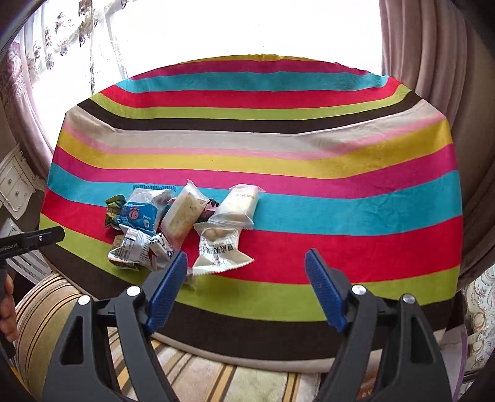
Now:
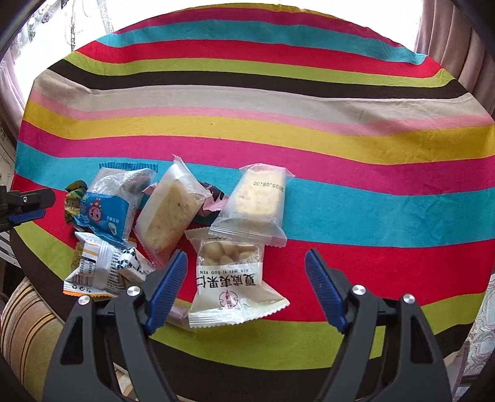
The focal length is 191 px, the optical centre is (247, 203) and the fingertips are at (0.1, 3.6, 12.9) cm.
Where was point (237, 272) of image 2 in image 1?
[223, 244]
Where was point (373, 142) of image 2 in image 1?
[332, 162]
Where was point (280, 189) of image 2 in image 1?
[252, 197]
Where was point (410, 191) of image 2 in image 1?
[363, 194]
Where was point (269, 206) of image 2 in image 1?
[244, 207]
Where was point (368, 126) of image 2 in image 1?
[328, 151]
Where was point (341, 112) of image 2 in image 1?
[307, 143]
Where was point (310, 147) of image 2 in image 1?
[280, 172]
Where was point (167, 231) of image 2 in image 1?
[183, 224]
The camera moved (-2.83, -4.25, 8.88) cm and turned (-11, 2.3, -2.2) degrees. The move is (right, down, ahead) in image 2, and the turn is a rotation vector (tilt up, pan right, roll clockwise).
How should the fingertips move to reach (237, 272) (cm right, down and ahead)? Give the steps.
Match in image 1: (223, 244)
Lens distortion: small
With the camera's turn undone = (223, 244) rotated by (11, -2.3, 2.2) degrees = (215, 206)
Shift in y = 206 - 272 = -66 px
Pixels from centre = 206 - 203 = 3 px
Depth = (focal length * move down - pixels from centre * move ahead) / shift = (191 * (-4.25) - 3 * 8.88) / (-66) = (-811.75 - 26.64) / (-66) = -838.39 / (-66) = 12.7 cm
Right of the camera ≈ -0.7 cm
Down from the camera ≈ 4.8 cm
Offset = (right, down, depth) - fingertips = (-0.7, 4.8, 12.7) - (0.1, 3.6, 12.9) = (-0.8, 1.2, -0.2) cm
If I closed now, would that point be between the fingertips? maybe
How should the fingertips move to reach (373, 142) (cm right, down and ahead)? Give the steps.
Match in image 1: (332, 162)
Lens distortion: too large to triangulate
Estimated depth ≈ 20.7 cm
Right of the camera ≈ 17.1 cm
Down from the camera ≈ -8.3 cm
Offset = (right, down, depth) - fingertips = (17.1, -8.3, 20.7) - (0.1, 3.6, 12.9) = (17.0, -11.9, 7.8) cm
If I closed now, would that point be between the fingertips? no
